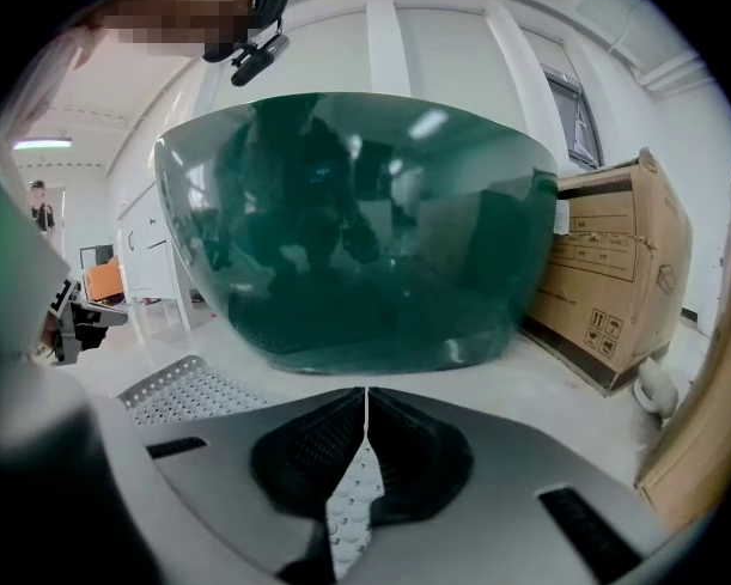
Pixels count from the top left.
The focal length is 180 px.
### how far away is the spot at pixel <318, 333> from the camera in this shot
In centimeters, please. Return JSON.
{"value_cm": 34.7}

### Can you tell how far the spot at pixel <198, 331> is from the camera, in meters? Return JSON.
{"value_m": 0.638}

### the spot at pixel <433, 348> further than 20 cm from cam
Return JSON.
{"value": true}

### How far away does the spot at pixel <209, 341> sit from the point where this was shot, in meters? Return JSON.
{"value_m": 0.558}

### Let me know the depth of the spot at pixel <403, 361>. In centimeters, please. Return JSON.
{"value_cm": 38.5}

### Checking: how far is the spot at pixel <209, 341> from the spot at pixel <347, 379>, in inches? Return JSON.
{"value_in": 22.8}

